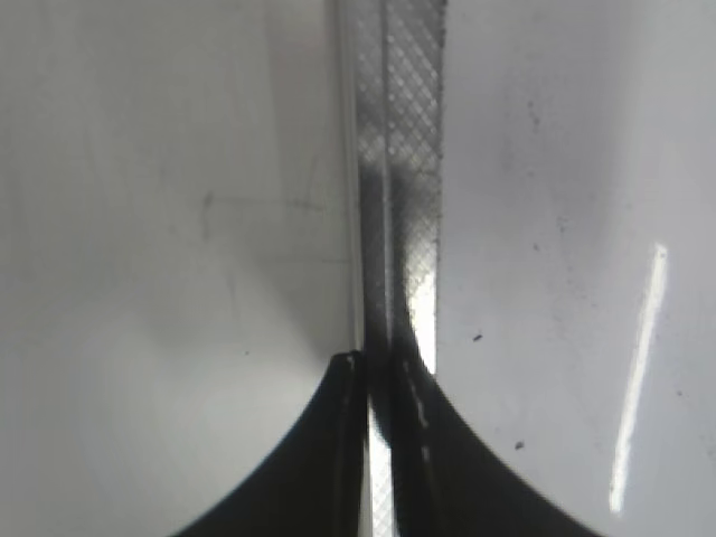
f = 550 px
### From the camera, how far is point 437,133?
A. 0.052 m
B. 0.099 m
B

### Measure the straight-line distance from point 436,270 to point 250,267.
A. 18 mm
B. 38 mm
B

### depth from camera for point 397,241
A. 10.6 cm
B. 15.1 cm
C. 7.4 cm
A

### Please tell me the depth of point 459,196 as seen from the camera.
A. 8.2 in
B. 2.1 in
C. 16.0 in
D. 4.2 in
D

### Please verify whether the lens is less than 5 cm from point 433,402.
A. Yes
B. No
B

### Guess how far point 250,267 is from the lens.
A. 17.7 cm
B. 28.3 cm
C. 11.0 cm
C

